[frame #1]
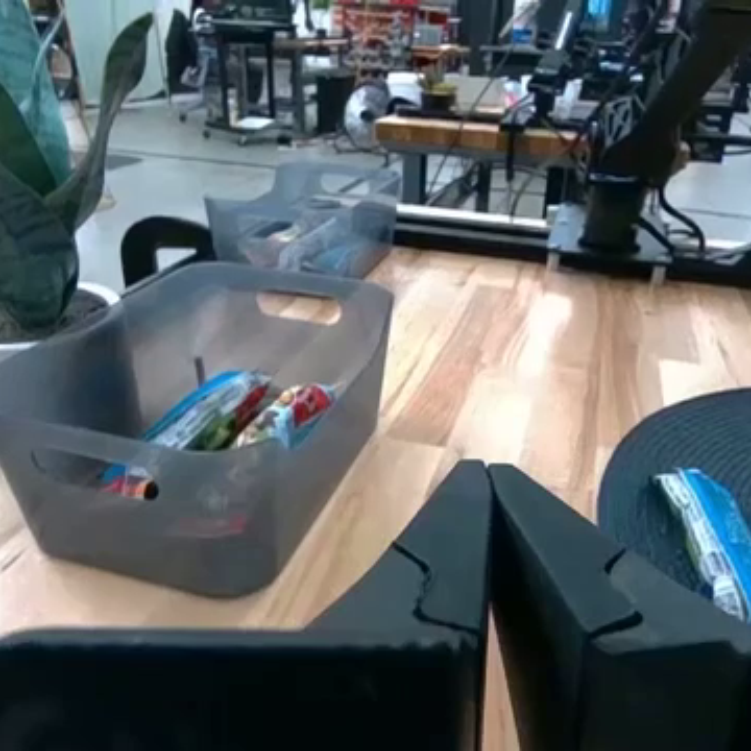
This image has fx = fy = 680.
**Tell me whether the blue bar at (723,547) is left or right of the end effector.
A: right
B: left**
A

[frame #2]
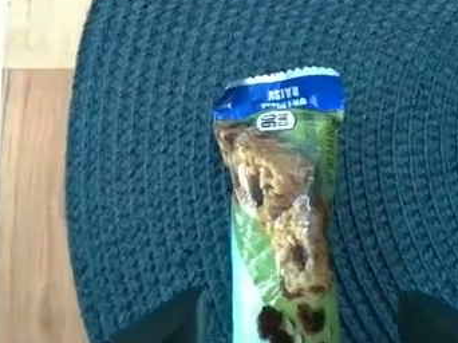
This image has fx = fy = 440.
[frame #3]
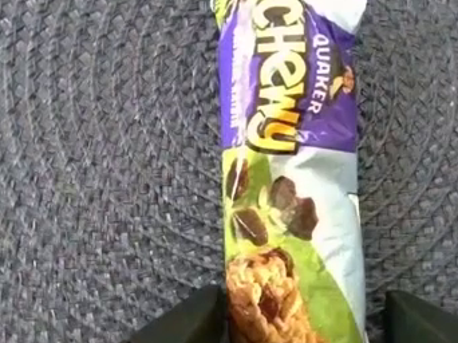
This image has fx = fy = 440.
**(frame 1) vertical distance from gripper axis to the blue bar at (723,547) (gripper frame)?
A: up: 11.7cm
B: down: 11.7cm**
B

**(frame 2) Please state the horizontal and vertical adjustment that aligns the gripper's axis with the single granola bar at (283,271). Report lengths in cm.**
Left: 0.7cm, then up: 0.6cm

